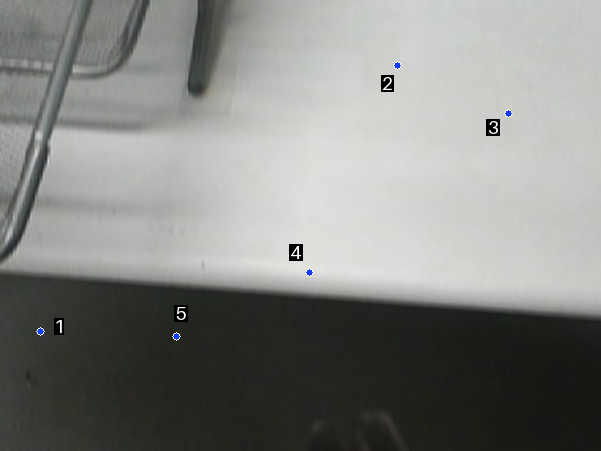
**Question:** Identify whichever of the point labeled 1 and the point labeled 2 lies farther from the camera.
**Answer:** point labeled 1

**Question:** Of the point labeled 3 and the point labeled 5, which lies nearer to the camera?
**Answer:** point labeled 3

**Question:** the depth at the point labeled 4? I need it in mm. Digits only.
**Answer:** 410

